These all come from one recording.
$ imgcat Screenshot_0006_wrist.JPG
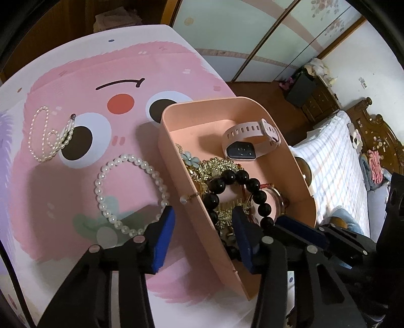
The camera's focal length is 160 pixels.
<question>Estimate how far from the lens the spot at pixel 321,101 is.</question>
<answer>It's roughly 138.6 centimeters from the lens.</answer>
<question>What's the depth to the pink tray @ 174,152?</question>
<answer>Close to 11.3 centimeters.</answer>
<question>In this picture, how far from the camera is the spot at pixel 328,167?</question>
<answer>Somewhere near 61.6 centimeters.</answer>
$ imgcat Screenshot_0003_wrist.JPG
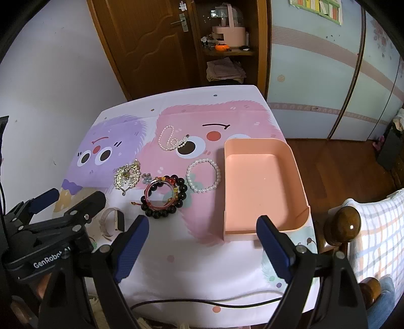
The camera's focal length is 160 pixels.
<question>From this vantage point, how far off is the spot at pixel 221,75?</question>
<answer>It's about 96.3 centimeters away.</answer>
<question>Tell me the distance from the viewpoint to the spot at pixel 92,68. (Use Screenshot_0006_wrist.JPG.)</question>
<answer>15.6 centimeters, roughly.</answer>
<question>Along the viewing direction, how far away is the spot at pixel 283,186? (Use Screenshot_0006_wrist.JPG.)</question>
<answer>Its depth is about 18.0 centimeters.</answer>
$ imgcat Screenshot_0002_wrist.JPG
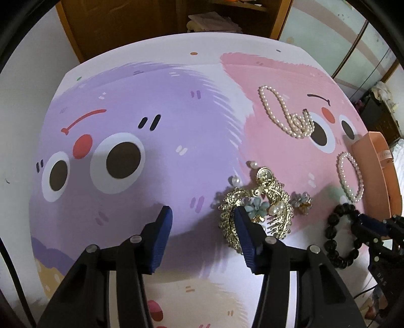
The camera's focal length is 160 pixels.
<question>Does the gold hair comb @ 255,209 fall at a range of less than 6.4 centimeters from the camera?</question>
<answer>no</answer>
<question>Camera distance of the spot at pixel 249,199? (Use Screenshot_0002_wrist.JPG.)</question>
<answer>Around 13.1 centimeters.</answer>
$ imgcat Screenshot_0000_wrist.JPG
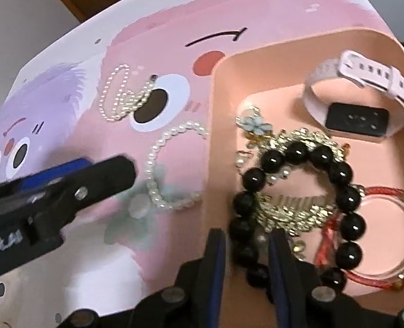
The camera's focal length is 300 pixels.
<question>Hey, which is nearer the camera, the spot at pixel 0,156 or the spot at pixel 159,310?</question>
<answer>The closer one is the spot at pixel 159,310.</answer>
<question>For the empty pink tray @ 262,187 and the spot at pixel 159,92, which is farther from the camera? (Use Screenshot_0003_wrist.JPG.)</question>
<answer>The spot at pixel 159,92, I'd say.</answer>
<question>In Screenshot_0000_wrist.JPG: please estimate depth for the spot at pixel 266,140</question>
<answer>Depth: 20.0 centimeters.</answer>
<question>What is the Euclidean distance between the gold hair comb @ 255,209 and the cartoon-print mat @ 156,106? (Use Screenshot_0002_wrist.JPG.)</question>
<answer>About 15.2 centimeters apart.</answer>
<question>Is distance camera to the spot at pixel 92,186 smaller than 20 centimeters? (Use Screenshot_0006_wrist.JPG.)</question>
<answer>yes</answer>
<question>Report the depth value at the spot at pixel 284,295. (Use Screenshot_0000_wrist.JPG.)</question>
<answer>7.4 centimeters, roughly.</answer>
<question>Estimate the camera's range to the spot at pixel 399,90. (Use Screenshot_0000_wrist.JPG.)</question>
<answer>I'd say 12.7 centimeters.</answer>
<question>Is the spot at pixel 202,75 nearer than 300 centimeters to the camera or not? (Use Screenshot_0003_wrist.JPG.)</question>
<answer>yes</answer>
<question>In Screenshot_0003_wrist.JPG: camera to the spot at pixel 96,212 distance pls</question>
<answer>The camera is 11.2 centimeters from the spot at pixel 96,212.</answer>
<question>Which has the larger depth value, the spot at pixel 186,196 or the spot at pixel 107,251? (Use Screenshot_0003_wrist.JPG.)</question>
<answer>The farther one is the spot at pixel 186,196.</answer>
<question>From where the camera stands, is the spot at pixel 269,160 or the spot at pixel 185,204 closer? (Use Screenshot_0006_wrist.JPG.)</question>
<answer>It's the spot at pixel 185,204.</answer>
